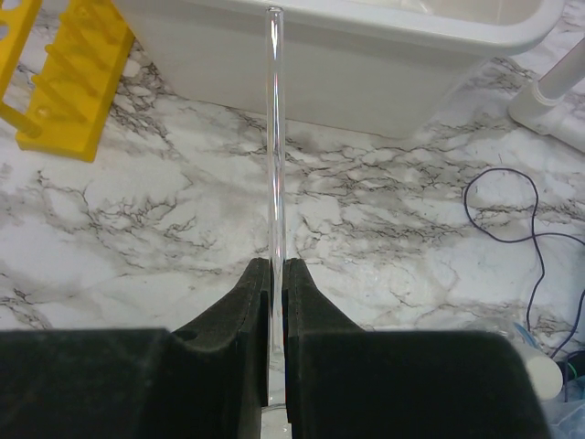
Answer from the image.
[request] please estimate depth for pixel x=335, y=234
Measure in centimeters. Roughly is fine.
[reply] 36 centimetres.
[request] please estimate depth for pixel x=66, y=358
Measure in centimeters. Roughly is fine.
[reply] 3 centimetres.
[request] please estimate depth for the white bin at pixel x=366, y=64
Measure in centimeters. Roughly is fine.
[reply] 26 centimetres.
[request] please estimate depth for pixel x=460, y=398
Measure in centimeters. Roughly is fine.
[reply] 3 centimetres.
[request] please estimate depth for pixel x=247, y=83
Measure in centimeters. Roughly is fine.
[reply] 33 centimetres.
[request] please estimate depth for pixel x=313, y=175
Measure in centimeters. Roughly is fine.
[reply] 37 centimetres.
[request] Range to pixel x=237, y=124? Measure in centimeters. Roughly is fine.
[reply] 38 centimetres.
